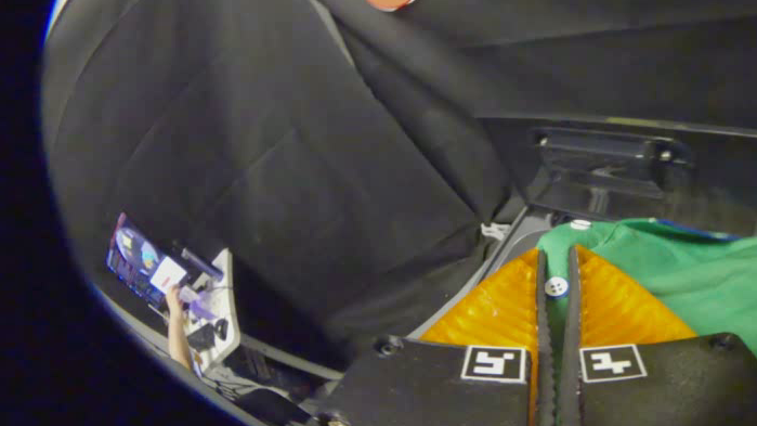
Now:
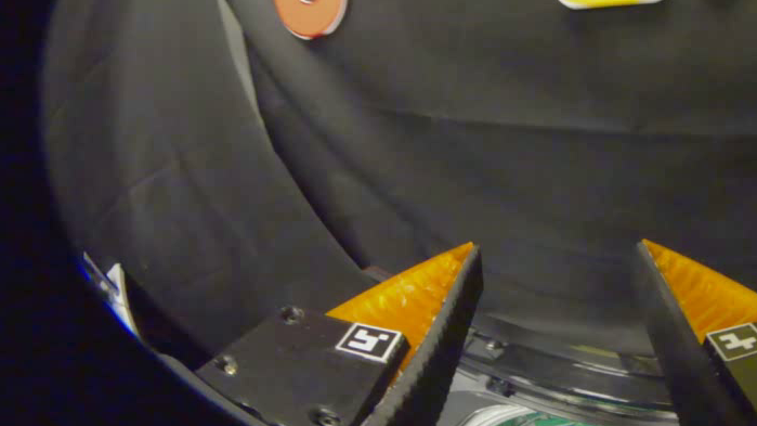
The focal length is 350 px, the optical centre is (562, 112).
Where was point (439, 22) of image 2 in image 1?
out of view
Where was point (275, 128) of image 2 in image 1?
[375, 84]
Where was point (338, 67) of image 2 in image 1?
[421, 25]
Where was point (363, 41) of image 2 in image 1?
[439, 3]
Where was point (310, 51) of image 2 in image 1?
[396, 18]
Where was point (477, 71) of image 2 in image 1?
[525, 6]
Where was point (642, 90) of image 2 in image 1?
[628, 1]
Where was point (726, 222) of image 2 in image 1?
[714, 87]
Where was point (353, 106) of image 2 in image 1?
[440, 49]
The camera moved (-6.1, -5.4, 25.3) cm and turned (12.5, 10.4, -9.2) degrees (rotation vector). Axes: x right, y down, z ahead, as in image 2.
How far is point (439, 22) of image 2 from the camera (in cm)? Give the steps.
Same point in image 1: out of view, so can't triangulate
Estimated depth ≈ 43.1 cm
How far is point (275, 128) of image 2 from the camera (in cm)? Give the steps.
Same point in image 1: (375, 84)
Lens distortion: too large to triangulate
Estimated depth ≈ 65.0 cm
